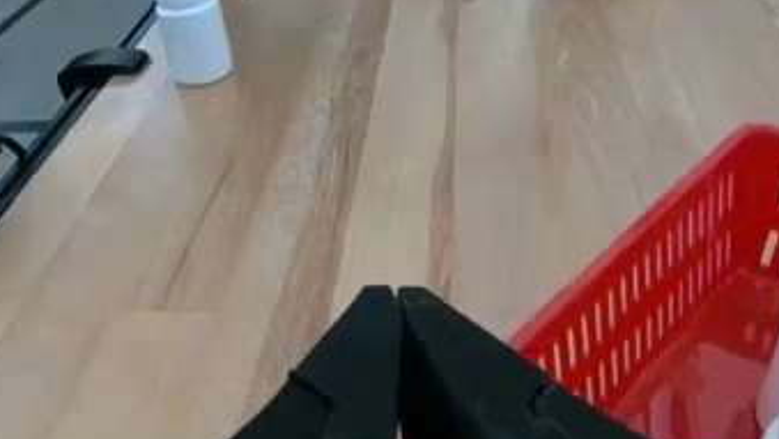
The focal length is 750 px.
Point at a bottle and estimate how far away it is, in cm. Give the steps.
Location: (189, 12)
Opposite edges: (162, 29), (222, 14)
Apparent size = √((222 − 162)² + (29 − 14)²) = 62 px
Actual size ≈ 3.8 cm
Distance = focal length × actual size / apparent size = 750 × 3.8 / 62 = 46.0 cm
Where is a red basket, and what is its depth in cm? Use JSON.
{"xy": [653, 334], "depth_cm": 25.1}
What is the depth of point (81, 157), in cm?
42.9
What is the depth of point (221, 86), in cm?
47.8
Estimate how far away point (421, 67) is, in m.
0.460
